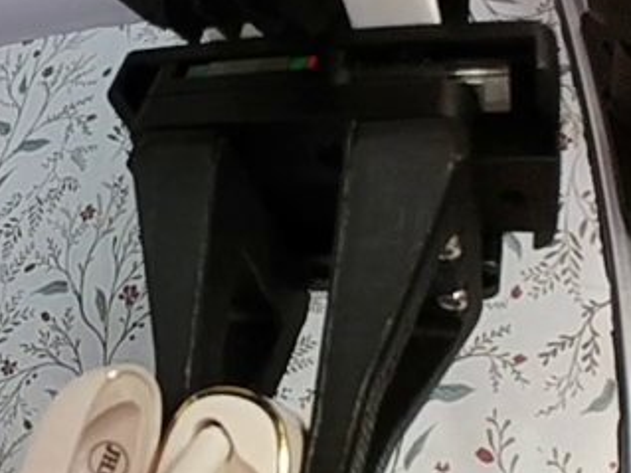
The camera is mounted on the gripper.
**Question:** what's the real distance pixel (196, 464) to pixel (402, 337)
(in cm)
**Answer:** 4.0

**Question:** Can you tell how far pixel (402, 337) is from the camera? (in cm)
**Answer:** 11.4

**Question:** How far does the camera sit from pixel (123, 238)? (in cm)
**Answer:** 49.1

